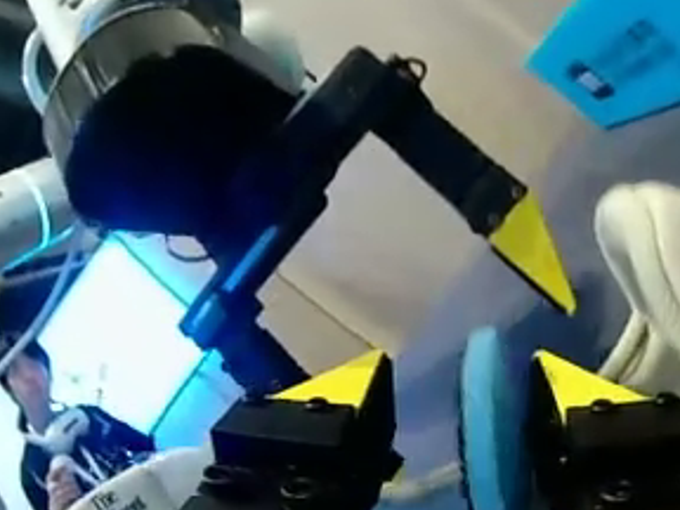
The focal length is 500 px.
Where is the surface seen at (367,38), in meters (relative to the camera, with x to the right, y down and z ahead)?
(0.073, -0.742, 1.609)

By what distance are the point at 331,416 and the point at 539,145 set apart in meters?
1.693

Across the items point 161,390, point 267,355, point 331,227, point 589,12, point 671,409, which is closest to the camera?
point 671,409

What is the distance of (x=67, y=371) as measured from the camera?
196.9cm

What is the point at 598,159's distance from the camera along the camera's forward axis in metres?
0.523

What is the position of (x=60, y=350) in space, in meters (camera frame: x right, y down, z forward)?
(-1.285, 0.470, 1.976)

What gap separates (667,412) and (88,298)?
227.9 cm

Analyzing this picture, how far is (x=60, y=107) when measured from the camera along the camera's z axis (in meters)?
0.122

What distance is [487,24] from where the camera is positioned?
5.314 feet

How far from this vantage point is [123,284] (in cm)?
203.5

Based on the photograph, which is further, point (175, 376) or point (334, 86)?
point (175, 376)

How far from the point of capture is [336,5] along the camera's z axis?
5.305 ft

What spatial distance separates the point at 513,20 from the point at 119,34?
182.6 cm

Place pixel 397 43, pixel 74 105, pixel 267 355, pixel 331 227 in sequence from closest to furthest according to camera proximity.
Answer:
pixel 74 105, pixel 267 355, pixel 397 43, pixel 331 227

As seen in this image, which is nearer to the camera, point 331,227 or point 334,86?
point 334,86

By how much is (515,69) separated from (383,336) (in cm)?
113.7

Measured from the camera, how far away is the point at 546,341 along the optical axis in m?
0.365

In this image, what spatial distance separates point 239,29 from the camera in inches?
9.07

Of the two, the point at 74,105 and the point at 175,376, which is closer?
the point at 74,105

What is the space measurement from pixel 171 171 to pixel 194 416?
2070 millimetres

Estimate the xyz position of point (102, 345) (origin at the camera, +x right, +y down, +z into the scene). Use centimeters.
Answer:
(-105.6, 42.4, 199.3)

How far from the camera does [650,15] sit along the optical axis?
0.292 metres

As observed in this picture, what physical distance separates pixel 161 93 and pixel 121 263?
83.93 inches
